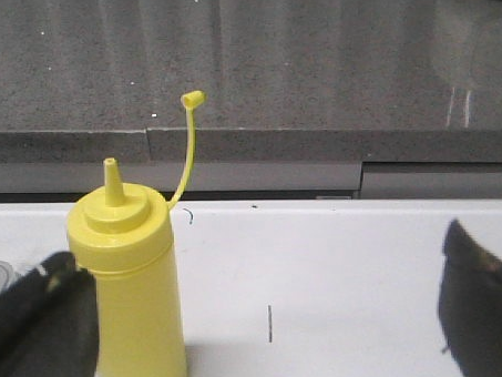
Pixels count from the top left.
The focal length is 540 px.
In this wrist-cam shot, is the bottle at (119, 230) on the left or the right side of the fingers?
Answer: Left.
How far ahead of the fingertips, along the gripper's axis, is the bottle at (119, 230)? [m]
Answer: 0.175 m.
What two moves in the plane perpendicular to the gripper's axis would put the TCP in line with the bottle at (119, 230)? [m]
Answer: 0.081 m to the left, 0.088 m down.
